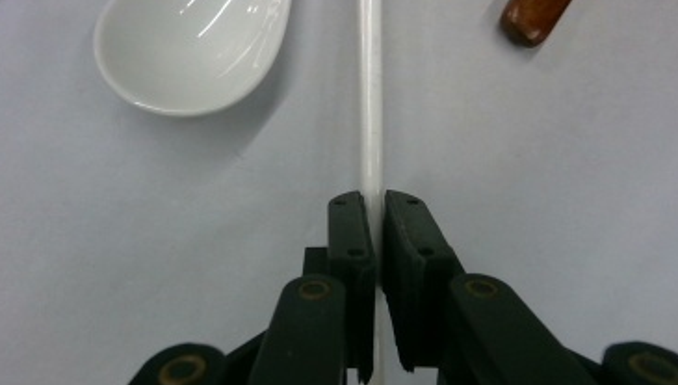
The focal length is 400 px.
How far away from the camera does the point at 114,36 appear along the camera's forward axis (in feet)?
0.34

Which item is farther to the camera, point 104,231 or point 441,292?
point 104,231

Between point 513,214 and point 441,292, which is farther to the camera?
point 513,214

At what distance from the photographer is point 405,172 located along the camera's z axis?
12.4 cm

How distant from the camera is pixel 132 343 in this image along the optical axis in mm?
115

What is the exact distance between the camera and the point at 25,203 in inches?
4.47

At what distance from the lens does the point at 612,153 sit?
131 millimetres

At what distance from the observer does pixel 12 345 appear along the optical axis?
112 mm

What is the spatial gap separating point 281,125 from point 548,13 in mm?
87

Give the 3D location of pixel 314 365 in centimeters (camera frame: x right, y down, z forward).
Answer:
(-0.3, 2.2, 5.2)

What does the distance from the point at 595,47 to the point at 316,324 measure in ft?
0.43

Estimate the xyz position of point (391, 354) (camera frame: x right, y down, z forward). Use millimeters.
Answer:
(14, 42, 105)

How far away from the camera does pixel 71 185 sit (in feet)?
0.38

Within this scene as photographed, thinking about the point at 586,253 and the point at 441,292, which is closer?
the point at 441,292

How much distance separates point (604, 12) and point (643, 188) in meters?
0.06

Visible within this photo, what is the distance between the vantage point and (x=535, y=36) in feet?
0.40

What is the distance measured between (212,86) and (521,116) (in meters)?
0.09
